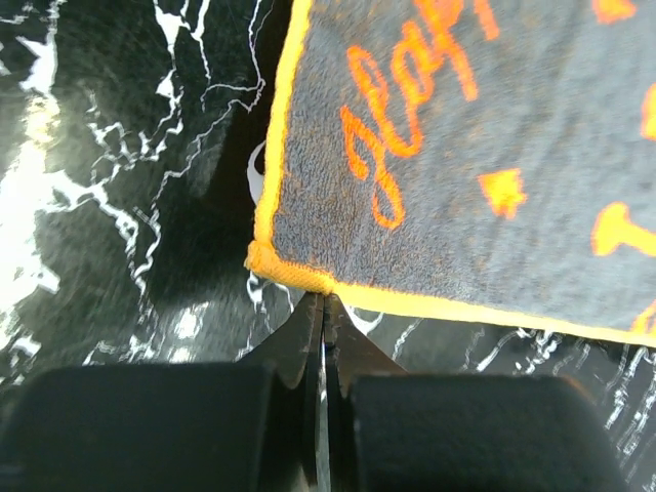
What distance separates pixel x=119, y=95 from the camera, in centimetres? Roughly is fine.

14

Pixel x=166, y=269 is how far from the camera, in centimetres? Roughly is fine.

16

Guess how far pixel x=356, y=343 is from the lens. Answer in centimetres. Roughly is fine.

10

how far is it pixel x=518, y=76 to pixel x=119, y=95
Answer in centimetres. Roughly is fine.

18

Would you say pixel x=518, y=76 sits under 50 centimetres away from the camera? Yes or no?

yes

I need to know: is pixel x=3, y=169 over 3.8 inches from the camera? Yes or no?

yes

